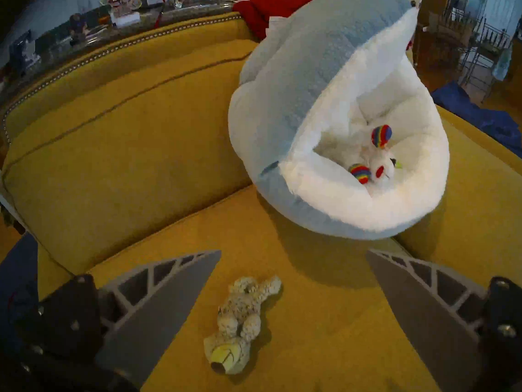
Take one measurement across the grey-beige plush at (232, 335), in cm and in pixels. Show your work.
Physical span ≈ 11.9 cm
Opposite edges: (219, 365), (257, 281)
Apparent span = √((257 - 219)² + (365 - 281)²) = 92 px
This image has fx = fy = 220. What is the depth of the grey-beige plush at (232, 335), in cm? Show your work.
Distance from the camera = focal length × physical span / apparent span = 220 × 11.9 / 92 = 28.5 cm
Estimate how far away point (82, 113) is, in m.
0.34
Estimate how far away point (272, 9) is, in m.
0.54
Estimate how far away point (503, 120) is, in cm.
208.5
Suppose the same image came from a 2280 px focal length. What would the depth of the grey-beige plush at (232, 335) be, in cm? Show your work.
Distance from the camera = focal length × physical span / apparent span = 2280 × 11.9 / 92 = 294.9 cm
